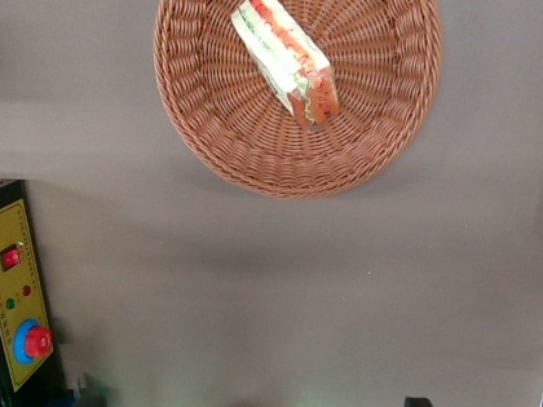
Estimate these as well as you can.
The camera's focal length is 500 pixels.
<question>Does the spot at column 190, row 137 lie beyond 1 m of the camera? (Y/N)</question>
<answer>N</answer>
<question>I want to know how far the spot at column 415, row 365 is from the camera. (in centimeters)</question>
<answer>The spot at column 415, row 365 is at a depth of 67.5 cm.</answer>
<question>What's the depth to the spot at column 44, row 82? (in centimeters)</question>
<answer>In this image, the depth of the spot at column 44, row 82 is roughly 62.7 cm.</answer>
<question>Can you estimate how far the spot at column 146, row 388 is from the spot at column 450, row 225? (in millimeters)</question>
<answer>The straight-line distance between the spot at column 450, row 225 and the spot at column 146, row 388 is 502 mm.</answer>
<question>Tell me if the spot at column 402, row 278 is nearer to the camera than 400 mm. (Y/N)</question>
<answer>N</answer>
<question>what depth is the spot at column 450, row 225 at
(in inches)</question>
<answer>Seen from the camera, the spot at column 450, row 225 lies at a depth of 24.1 in.</answer>
